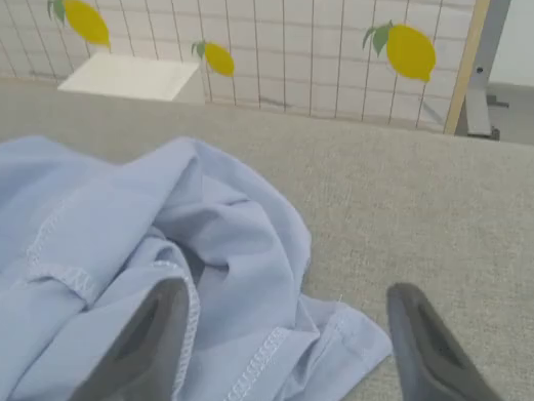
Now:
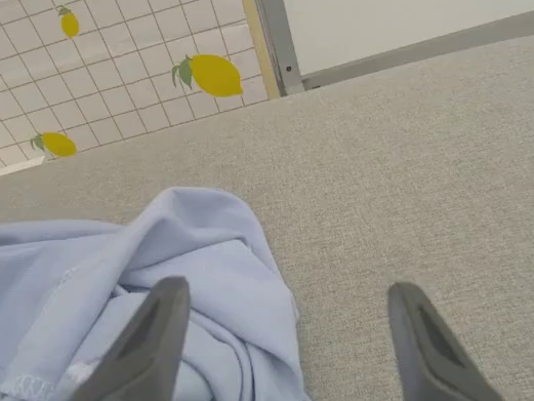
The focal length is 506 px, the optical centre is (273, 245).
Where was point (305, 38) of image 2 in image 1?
[508, 48]
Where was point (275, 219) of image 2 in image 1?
out of view
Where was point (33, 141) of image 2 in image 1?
[195, 45]
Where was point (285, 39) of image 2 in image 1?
[492, 38]
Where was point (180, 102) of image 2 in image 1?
[360, 65]
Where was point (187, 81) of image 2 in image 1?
[377, 47]
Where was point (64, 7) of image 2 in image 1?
out of view
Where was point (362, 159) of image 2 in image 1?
out of view
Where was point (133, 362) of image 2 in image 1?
on the gripper
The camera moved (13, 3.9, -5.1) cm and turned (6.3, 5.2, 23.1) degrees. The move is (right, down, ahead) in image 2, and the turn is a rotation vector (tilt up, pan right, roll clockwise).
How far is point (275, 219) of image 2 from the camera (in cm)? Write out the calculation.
Match in image 1: out of view, so can't triangulate
Depth ≈ 30.8 cm
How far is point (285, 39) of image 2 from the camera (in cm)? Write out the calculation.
Match in image 1: (492, 38)
Lens distortion: small
Without the rotation = (492, 38) rotated by (-6.3, -5.2, -23.1) degrees = (352, 49)
Shift in x = 352 − 285 = 67 px
Pixels from centre = 352 − 273 = 79 px
Depth = (focal length × move right − pixels from centre × move ahead) / shift = (506 × 13 − 79 × (-5.1)) / 67 = (6578 − (-402.9)) / 67 = 6980.9 / 67 = 104.2 cm
